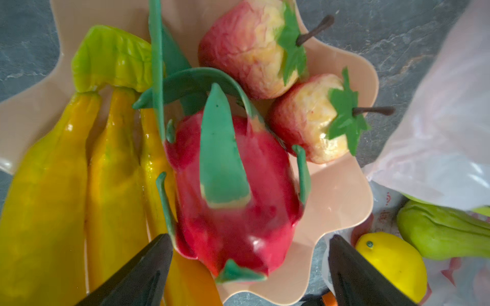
Could you estimate how far the peach wavy plate located at <337, 195> is from the fingertips of the gripper?
1: 3.9 inches
2: 2.0 inches
Answer: 1
